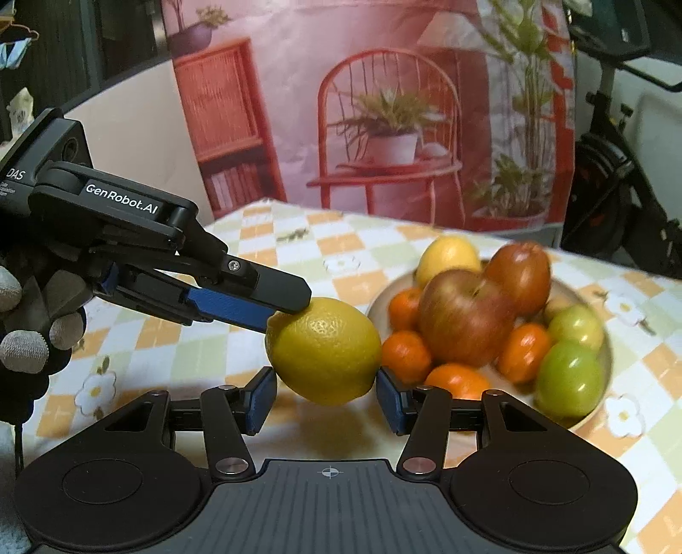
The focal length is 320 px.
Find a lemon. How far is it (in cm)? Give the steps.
Location: (325, 350)
Edges: (307, 307), (346, 402)
Apparent size = sqrt((346 - 307)^2 + (402 - 307)^2) = 103 px
Actual size: about 4.5 cm
Depth = focal length * actual size / apparent size = 320 * 4.5 / 103 = 14.0 cm
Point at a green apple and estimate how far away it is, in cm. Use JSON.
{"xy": [569, 383], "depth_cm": 13.3}
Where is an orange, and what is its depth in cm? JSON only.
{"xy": [524, 350], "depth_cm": 17.5}
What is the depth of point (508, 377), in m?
0.184
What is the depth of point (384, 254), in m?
0.370
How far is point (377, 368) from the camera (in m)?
0.138
